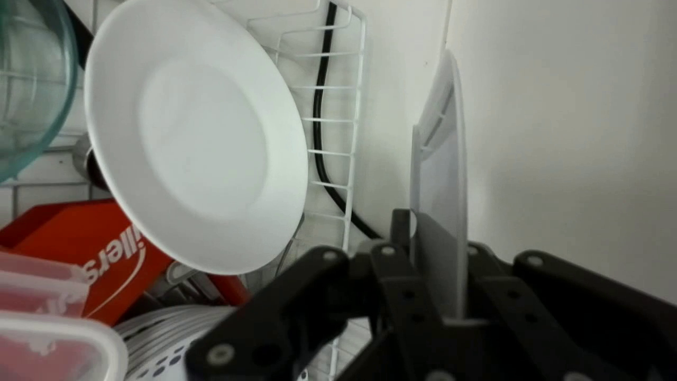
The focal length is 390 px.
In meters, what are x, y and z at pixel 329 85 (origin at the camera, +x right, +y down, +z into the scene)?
(-0.015, -0.127, 0.461)

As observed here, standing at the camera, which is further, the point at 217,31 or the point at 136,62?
the point at 217,31

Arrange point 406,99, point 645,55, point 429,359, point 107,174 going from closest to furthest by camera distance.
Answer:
1. point 429,359
2. point 107,174
3. point 645,55
4. point 406,99

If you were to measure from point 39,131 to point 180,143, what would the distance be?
3.30 inches

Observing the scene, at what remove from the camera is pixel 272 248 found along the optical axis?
0.356 m

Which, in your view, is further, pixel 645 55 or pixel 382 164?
pixel 382 164

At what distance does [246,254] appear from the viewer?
32.4 cm

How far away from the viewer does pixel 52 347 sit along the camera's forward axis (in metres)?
0.204

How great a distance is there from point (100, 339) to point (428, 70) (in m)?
0.367

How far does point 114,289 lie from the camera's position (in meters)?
0.251

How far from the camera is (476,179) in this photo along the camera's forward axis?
399 mm

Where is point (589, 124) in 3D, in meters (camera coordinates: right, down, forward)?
(0.225, -0.062, 0.353)

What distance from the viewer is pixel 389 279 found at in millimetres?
105

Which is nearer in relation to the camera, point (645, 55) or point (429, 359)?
point (429, 359)

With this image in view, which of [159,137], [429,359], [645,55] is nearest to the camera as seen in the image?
[429,359]

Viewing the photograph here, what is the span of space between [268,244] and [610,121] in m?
0.326

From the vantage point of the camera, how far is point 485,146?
39.3cm

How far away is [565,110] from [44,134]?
1.357ft

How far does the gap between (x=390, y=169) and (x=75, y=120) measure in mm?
293

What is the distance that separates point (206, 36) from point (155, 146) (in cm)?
10.4

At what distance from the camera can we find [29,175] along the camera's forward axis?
25.5 centimetres

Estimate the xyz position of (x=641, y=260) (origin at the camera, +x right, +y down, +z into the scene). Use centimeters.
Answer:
(26.1, 5.9, 33.8)

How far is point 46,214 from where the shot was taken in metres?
0.232
